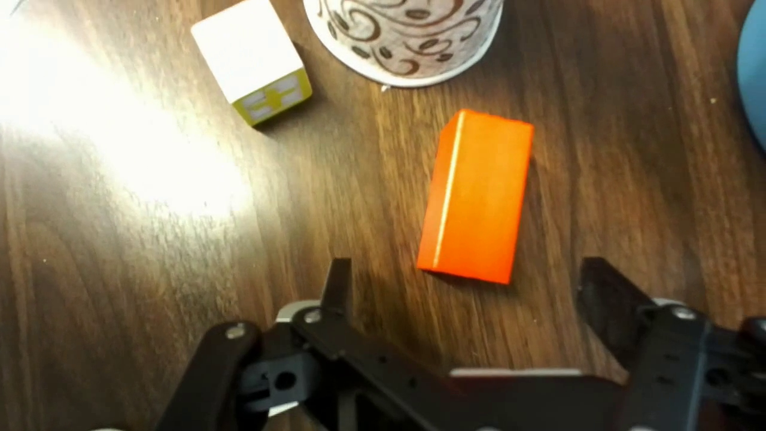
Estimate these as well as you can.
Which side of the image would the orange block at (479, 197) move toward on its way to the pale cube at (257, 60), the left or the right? left
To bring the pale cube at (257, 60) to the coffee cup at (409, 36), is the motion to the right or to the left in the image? right
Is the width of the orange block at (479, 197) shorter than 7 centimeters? yes
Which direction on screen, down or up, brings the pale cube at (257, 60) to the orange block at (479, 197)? down
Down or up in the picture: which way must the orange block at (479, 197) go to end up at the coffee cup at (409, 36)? up
